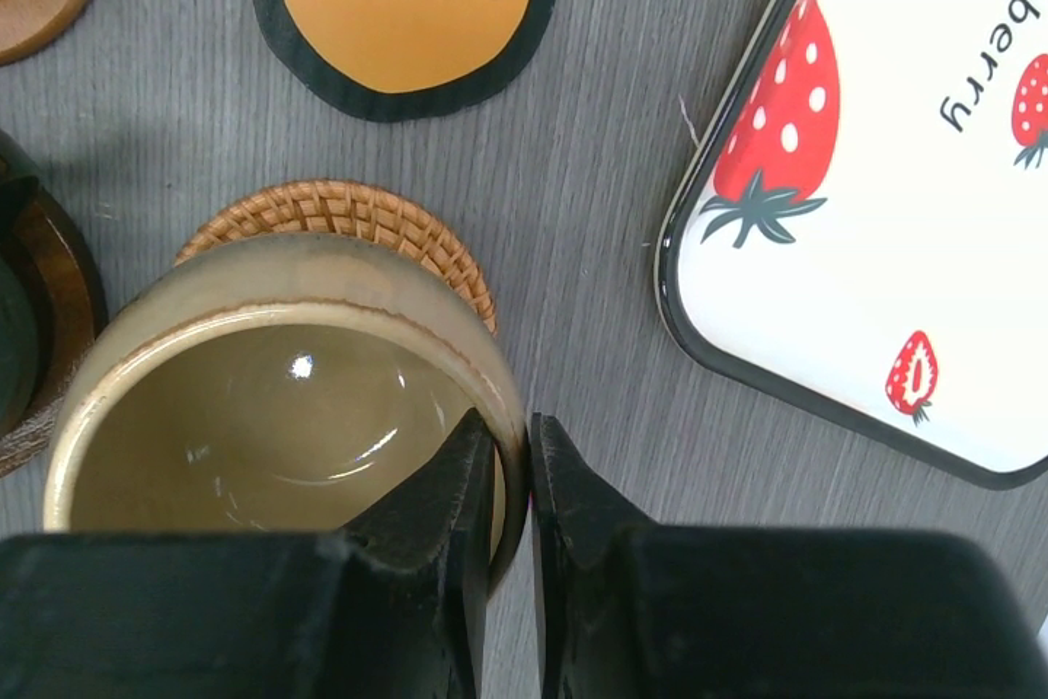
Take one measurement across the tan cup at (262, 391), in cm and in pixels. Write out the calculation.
Actual size ≈ 8.0 cm
Endpoints: (80, 369), (524, 425)
Size in pixels = √((524 - 80)² + (425 - 369)²) = 448 px
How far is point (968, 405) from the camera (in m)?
0.30
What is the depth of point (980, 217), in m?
0.27
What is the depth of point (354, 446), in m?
0.17
